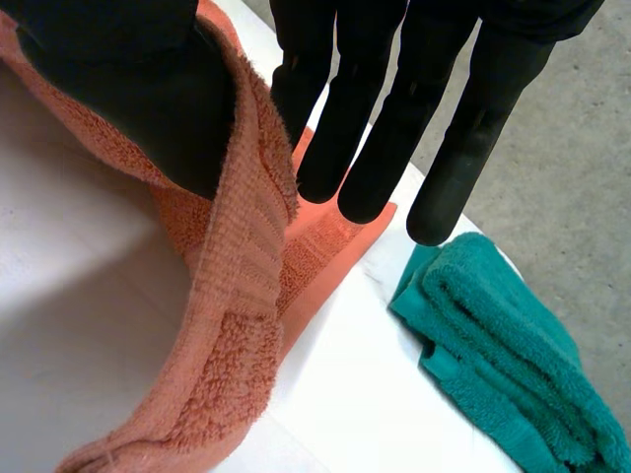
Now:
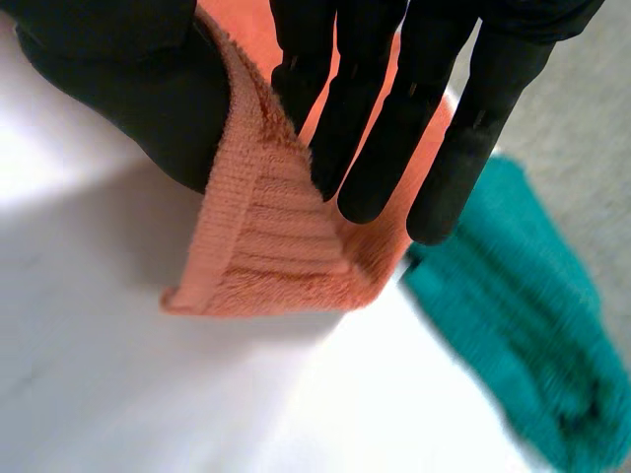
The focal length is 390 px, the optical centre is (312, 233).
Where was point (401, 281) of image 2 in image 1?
[420, 366]
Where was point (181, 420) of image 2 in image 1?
out of view
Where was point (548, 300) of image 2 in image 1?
[544, 368]
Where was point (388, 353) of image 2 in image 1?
[425, 434]
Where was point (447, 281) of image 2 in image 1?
[459, 361]
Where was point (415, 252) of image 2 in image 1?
[429, 339]
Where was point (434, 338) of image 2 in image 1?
[456, 412]
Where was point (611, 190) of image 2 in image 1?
[563, 240]
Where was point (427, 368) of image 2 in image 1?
[456, 441]
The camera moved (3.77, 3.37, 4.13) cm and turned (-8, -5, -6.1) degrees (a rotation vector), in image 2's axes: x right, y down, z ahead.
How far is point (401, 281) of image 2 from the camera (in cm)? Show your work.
Same point in image 1: (420, 366)
Lens distortion: small
With the camera's turn undone = (420, 366) rotated by (8, 5, 6.1) degrees = (441, 323)
Parallax in y = 323 - 281 = 42 px
Pixels from centre = 323 - 233 = 90 px
Depth = (focal length * move down - pixels from centre * move ahead) / parallax = (390 * 3.37 - 90 * 4.13) / 42 = (1314.3 - 371.7) / 42 = 942.6 / 42 = 22.4 cm
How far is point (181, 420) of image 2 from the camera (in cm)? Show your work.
Same point in image 1: out of view, so can't triangulate
Estimated depth: about 12.1 cm
